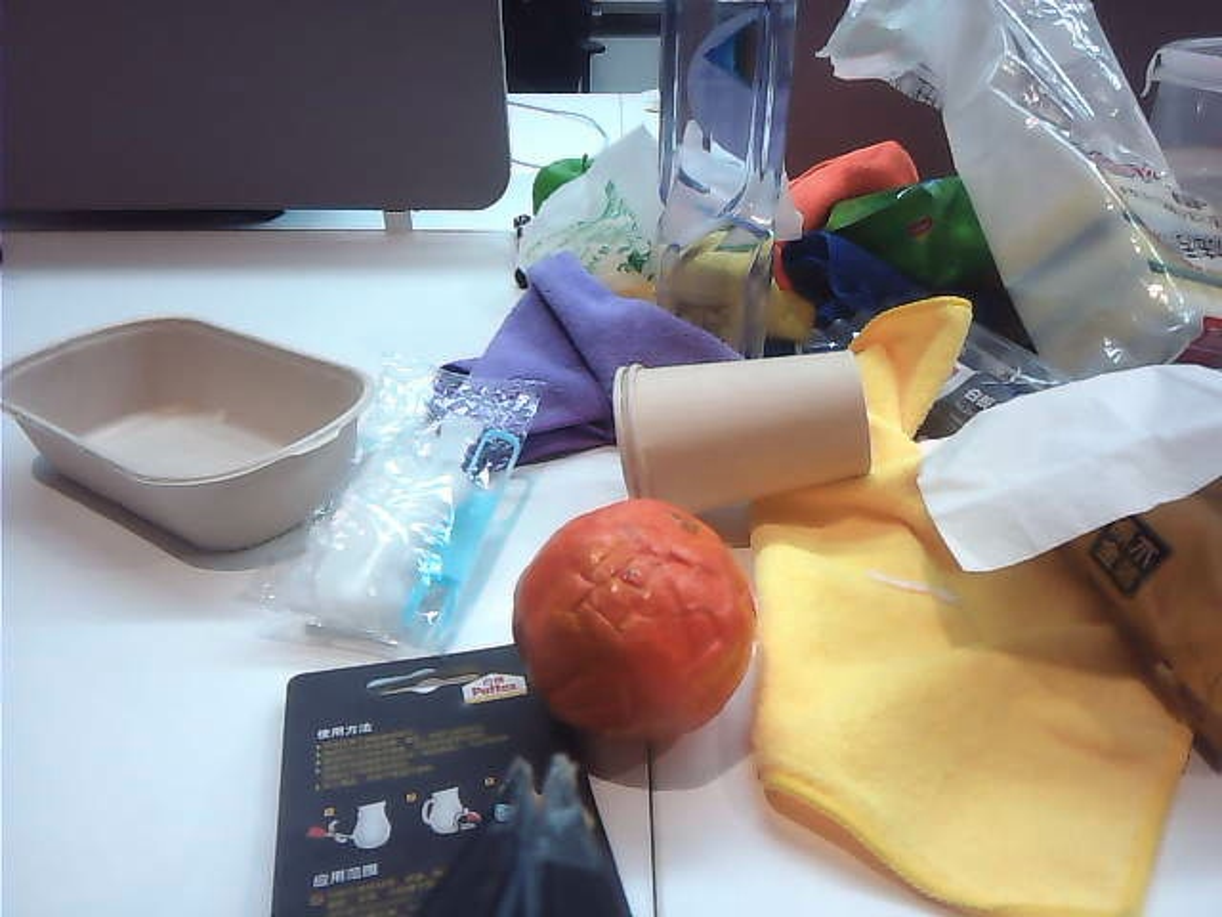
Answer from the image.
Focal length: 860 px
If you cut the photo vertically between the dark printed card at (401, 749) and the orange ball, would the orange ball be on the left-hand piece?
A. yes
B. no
B
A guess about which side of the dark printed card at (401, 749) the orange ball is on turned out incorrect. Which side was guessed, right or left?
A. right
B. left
B
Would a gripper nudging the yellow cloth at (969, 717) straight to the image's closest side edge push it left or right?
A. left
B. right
B
